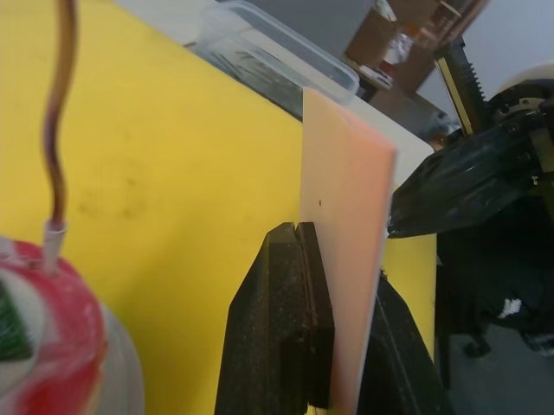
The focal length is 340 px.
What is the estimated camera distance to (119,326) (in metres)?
0.158

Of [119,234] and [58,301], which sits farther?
[119,234]

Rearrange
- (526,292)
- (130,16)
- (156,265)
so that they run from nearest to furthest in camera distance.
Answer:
(156,265), (130,16), (526,292)

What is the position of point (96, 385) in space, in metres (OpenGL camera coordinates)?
(-0.059, -0.058, -0.111)

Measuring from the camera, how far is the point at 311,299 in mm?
62

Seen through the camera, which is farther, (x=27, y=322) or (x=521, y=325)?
(x=521, y=325)

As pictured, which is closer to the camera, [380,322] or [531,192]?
[380,322]

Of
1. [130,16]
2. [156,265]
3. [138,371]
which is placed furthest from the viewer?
[130,16]

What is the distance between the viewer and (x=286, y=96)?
41.6 cm

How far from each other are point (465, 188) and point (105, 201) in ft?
0.657

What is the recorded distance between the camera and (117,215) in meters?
0.213

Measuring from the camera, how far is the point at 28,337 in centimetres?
9.2

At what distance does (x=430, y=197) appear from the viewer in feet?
0.400

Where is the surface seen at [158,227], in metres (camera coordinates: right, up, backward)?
(-0.077, -0.013, -0.220)

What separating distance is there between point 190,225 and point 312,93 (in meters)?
0.169

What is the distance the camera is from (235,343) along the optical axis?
0.058 metres

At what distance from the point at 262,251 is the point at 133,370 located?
0.373 ft

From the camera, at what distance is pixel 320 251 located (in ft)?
0.235

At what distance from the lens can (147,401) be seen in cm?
15.4

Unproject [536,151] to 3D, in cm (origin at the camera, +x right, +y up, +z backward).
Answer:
(10.8, 2.3, -14.1)

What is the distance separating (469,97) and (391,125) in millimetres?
443

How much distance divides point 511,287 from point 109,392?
98.2 centimetres

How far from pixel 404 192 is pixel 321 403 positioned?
3.31 inches
